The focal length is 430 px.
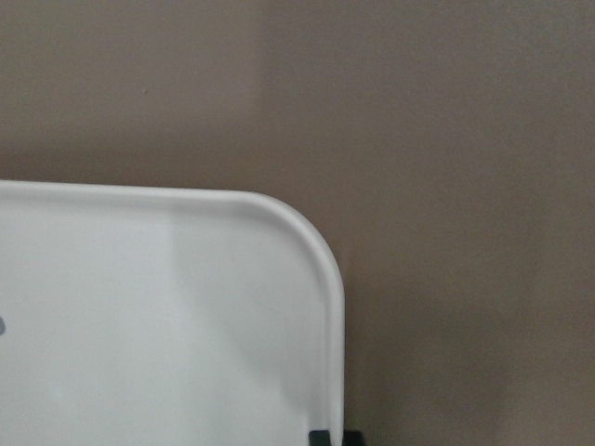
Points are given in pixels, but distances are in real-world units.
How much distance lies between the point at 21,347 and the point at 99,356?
0.040m

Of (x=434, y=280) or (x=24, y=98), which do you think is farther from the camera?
(x=24, y=98)

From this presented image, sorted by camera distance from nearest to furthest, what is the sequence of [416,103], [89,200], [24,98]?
[416,103] < [89,200] < [24,98]

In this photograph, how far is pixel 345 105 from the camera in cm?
16.8

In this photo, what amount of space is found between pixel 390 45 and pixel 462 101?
0.034 meters

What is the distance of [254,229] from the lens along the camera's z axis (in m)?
0.164

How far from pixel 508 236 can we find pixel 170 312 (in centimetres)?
13.7

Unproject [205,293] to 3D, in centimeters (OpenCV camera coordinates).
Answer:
(-3.8, 2.9, 17.5)

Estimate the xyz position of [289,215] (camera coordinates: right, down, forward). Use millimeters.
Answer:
(-3, -2, 160)

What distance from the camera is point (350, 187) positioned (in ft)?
0.561

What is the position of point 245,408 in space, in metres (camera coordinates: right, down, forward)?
(-0.021, 0.076, 0.174)

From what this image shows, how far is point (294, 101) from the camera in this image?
6.87 inches

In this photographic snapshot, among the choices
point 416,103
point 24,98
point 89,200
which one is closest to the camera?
point 416,103

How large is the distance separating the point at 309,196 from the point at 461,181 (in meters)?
0.059

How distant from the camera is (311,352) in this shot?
0.539ft

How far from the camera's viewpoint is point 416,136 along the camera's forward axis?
16.1cm

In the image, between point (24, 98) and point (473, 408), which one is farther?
point (24, 98)

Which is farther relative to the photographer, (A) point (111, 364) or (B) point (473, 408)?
(A) point (111, 364)

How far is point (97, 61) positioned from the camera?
0.203 m

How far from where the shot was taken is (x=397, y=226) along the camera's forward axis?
167mm

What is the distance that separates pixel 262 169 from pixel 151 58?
0.073 metres

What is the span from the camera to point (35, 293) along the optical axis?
0.197 meters

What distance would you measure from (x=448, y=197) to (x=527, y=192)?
26 millimetres
